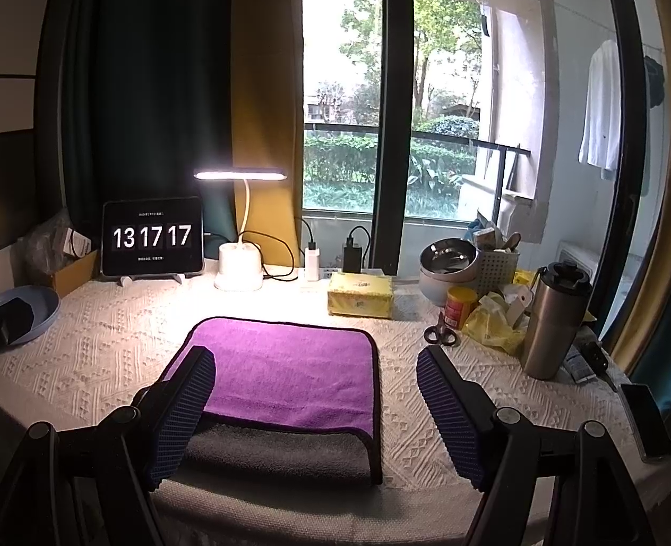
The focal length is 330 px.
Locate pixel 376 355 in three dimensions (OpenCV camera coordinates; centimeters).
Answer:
(6.3, 12.6, 48.8)

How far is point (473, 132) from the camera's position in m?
2.39

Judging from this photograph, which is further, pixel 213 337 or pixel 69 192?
pixel 69 192

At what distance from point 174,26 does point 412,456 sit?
86.0 centimetres

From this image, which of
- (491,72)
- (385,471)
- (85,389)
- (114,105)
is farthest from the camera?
(491,72)

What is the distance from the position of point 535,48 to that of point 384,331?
8.245 ft

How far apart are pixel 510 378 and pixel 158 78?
0.89 meters

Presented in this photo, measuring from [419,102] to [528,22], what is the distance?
1.20m

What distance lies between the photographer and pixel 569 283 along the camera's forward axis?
0.37 m

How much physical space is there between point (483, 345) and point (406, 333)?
13.8 centimetres

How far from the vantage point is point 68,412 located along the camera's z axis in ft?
0.94

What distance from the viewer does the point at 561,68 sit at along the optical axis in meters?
1.58

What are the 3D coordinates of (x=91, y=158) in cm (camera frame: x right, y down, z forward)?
(-61.6, -28.6, 62.3)

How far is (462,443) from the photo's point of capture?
0.08 m

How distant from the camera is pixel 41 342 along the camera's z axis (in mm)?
384

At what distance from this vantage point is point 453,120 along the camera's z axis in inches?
91.71

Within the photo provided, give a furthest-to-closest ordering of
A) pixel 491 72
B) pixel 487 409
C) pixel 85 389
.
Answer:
pixel 491 72 > pixel 85 389 > pixel 487 409

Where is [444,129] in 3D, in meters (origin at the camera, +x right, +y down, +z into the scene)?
(0.862, -1.101, 2.286)

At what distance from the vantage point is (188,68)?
1.711 ft

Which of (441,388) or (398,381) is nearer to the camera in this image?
(441,388)

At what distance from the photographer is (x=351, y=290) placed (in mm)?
586

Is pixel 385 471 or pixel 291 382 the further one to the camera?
pixel 291 382

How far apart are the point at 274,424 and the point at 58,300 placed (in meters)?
0.49
